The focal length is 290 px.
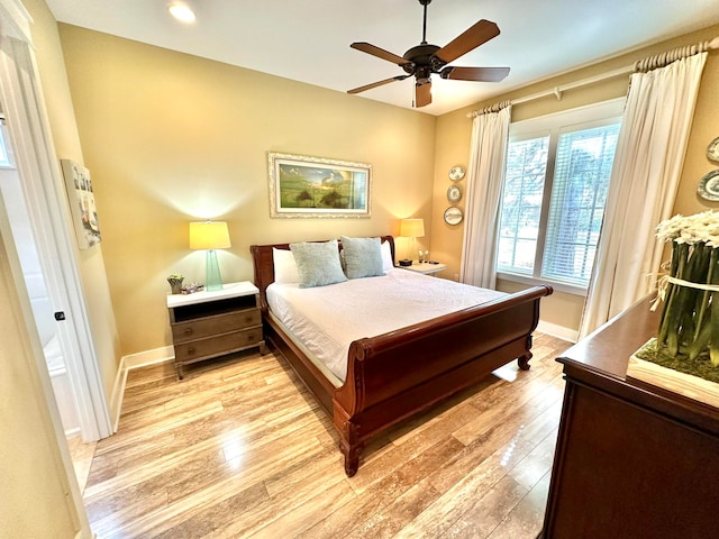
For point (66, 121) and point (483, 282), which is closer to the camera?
point (66, 121)

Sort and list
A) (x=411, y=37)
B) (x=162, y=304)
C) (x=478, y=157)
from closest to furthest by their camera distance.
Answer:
1. (x=411, y=37)
2. (x=162, y=304)
3. (x=478, y=157)

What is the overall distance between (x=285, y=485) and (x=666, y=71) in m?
4.12

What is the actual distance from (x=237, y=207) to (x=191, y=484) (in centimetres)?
235

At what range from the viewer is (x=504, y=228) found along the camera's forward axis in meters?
3.74

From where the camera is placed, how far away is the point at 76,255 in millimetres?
1747

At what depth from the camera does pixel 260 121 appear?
9.80 ft

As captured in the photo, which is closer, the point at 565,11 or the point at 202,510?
the point at 202,510

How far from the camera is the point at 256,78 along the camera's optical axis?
290 centimetres

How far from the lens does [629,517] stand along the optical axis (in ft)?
3.00

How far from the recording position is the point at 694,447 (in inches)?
30.6

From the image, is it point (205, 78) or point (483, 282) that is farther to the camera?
point (483, 282)

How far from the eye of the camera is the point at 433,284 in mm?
2949

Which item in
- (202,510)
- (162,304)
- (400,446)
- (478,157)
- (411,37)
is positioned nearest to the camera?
(202,510)

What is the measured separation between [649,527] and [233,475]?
1808 mm

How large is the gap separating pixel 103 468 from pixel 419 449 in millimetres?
1859

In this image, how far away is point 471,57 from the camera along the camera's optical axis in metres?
2.67

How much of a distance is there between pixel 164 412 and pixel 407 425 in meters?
1.78

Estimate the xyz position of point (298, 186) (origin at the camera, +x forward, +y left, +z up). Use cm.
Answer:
(330, 70, 95)

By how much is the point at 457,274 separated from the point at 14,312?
14.0 ft

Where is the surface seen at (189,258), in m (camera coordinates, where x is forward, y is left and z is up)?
(2.84, 1.69, 0.11)

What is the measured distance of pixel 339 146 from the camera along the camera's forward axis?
3.52m

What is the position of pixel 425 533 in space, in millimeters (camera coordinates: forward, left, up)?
(1335, -306, -1231)
